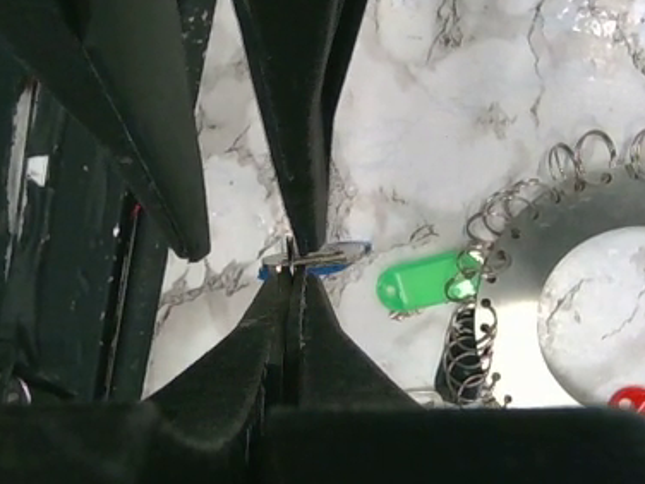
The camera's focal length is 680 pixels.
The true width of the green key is 0.9 inches.
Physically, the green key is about 2.0 inches in length.
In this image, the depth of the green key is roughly 12.3 inches.
